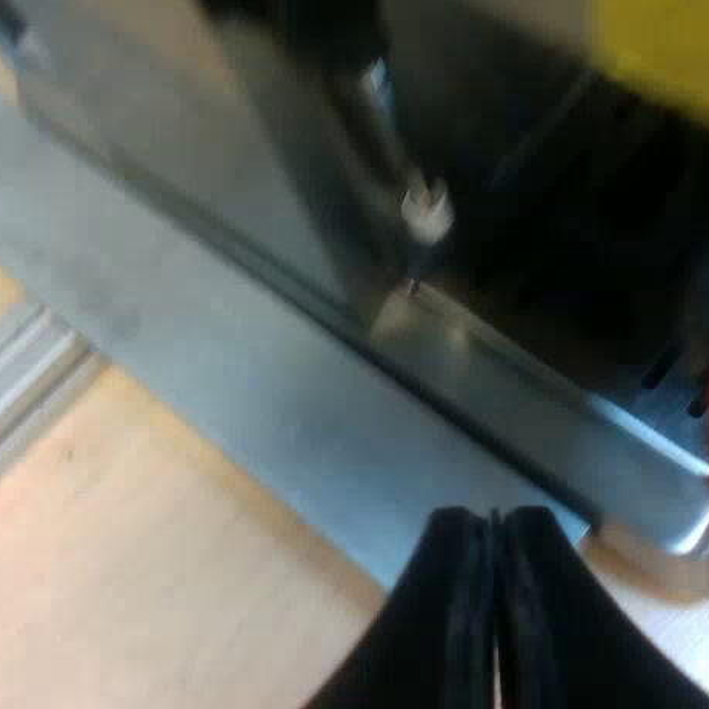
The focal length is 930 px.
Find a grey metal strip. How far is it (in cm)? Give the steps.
Location: (296, 408)
Opposite edges: (183, 416), (272, 294)
Span in pixels = √((272 - 183)² + (416 - 294)²) = 151 px
Actual span ≈ 4.8 cm
Distance from the camera = focal length × actual span / span in pixels = 930 × 4.8 / 151 = 29.6 cm
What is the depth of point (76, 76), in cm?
28.4
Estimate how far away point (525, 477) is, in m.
0.28
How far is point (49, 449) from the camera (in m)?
0.35
